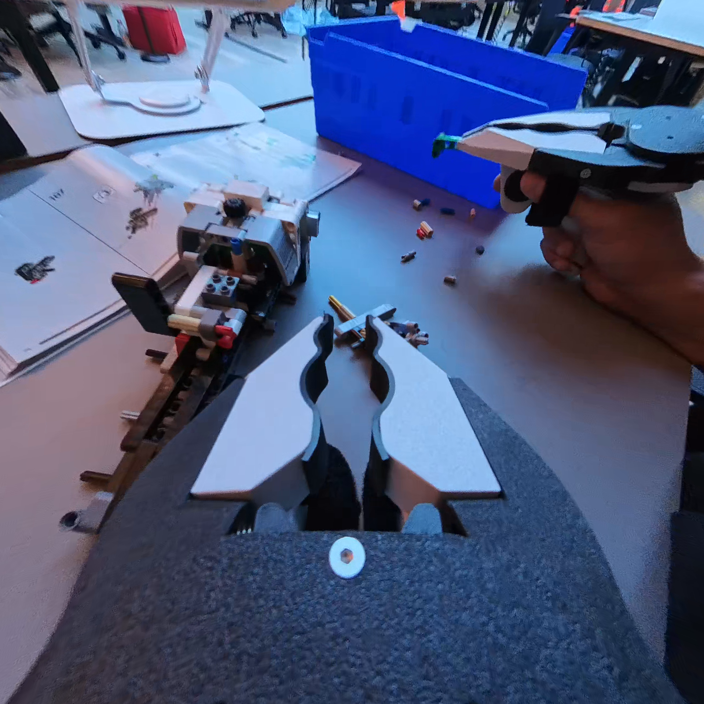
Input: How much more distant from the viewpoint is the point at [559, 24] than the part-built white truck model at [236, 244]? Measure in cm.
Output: Roughly 183.2 cm
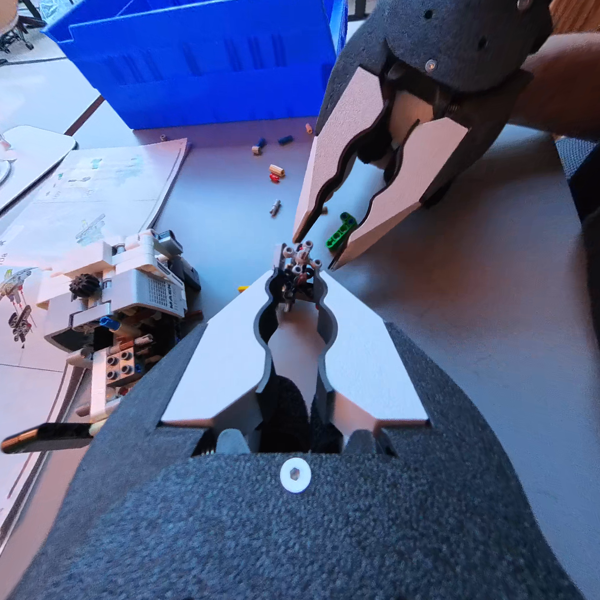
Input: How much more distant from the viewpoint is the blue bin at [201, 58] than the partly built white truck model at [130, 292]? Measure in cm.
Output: Roughly 11.5 cm
